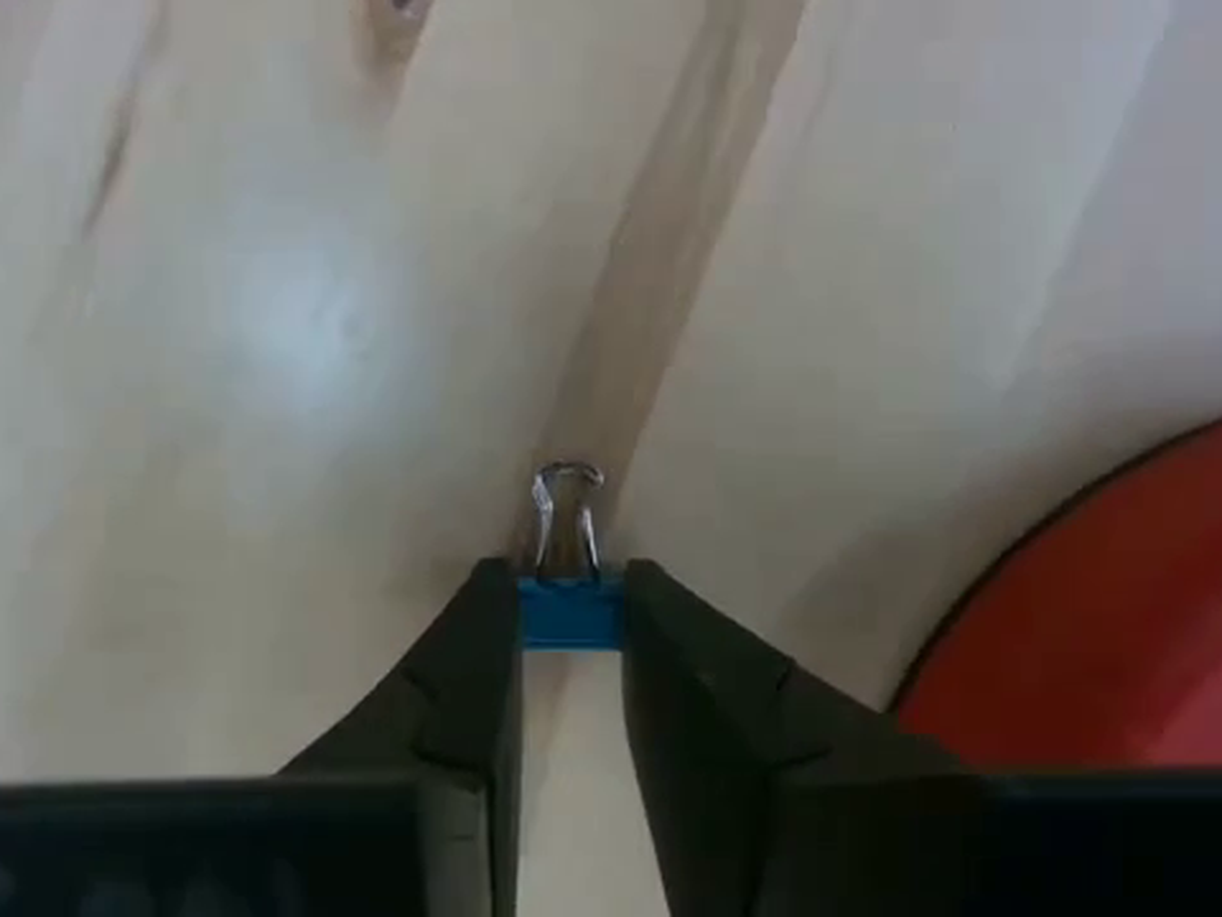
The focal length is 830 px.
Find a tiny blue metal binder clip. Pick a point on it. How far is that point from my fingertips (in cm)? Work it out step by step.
Where the fingertips would meet: at (586, 593), depth ≈ 10.9 cm
Tiny blue metal binder clip: at (571, 602), depth ≈ 10.4 cm
Forward = object depth - fingertip depth = 10.4 - 10.9 = -0.5 cm
Right of the fingertips ≈ -0.2 cm
Down from the fingertips ≈ 0.0 cm
Total distance = √(forward² + right² + down²) = √((-0.5)² + (-0.2)² + 0.0²) = 0.5 cm
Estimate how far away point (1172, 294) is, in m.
0.11
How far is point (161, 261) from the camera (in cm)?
10.6
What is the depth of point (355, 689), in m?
0.11
